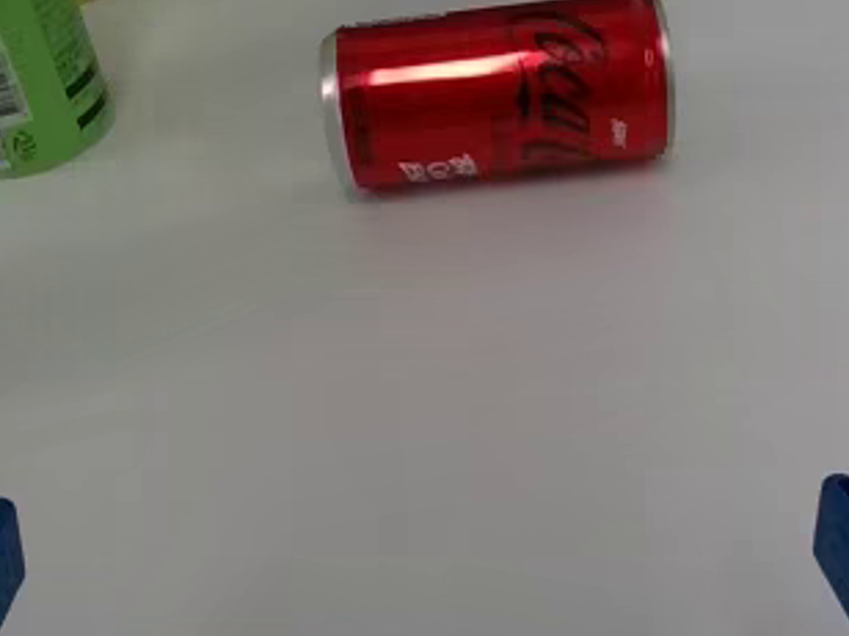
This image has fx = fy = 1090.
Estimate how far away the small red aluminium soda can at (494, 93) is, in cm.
32.2
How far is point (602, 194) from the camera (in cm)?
34.0
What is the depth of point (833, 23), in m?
0.406
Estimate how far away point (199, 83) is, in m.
0.431
